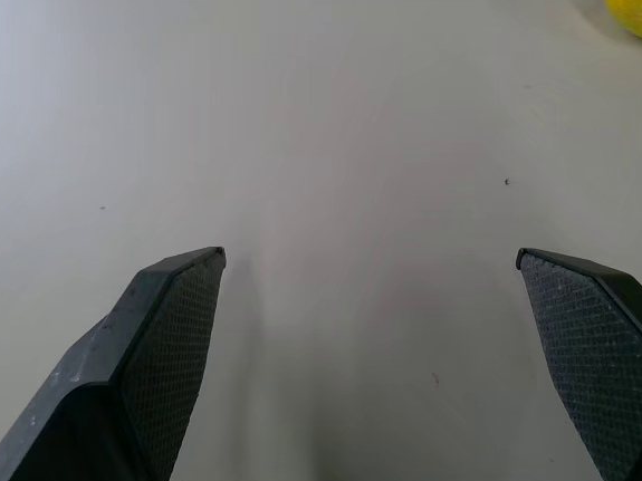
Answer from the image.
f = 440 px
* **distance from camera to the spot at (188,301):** 3 inches
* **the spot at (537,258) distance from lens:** 4 inches
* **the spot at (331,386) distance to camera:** 4 inches
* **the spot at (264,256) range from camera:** 5 inches
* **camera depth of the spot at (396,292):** 4 inches
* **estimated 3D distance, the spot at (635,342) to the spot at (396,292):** 2 inches
